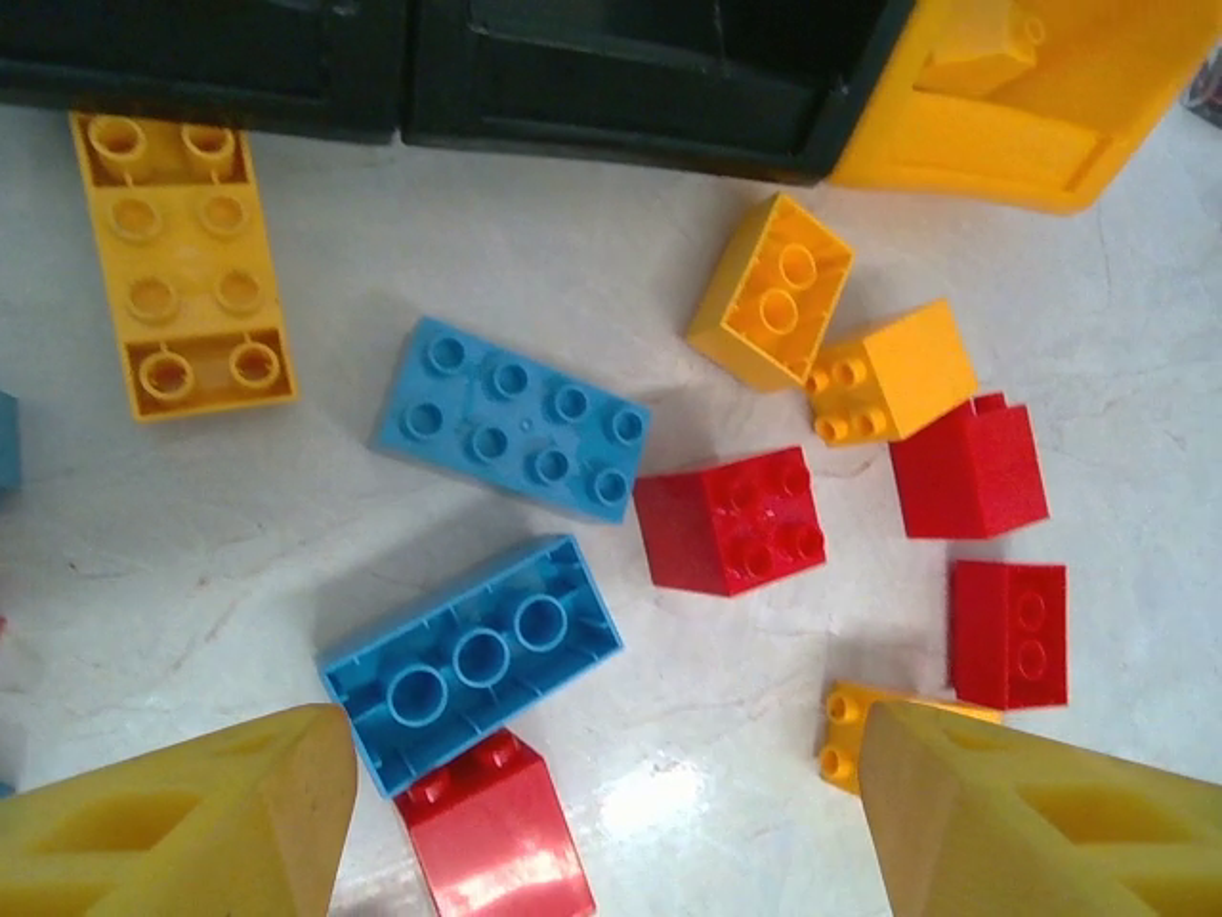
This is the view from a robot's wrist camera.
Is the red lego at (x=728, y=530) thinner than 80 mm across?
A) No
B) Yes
B
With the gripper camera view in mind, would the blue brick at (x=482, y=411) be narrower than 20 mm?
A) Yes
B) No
B
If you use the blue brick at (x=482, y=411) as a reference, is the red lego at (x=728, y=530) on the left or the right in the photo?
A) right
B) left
A
